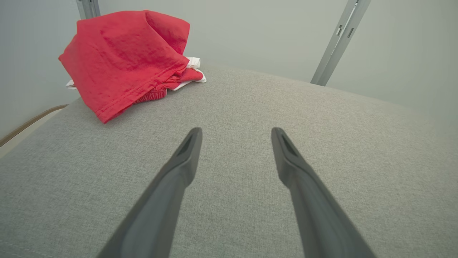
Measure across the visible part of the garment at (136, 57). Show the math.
Physical size ≈ 22.3 cm
Edge pixels: (71, 78), (186, 43)
Size in pixels = √((186 - 71)² + (78 - 43)²) = 120 px
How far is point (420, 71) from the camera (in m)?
0.702
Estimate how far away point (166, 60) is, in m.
0.315
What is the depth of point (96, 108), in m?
0.237
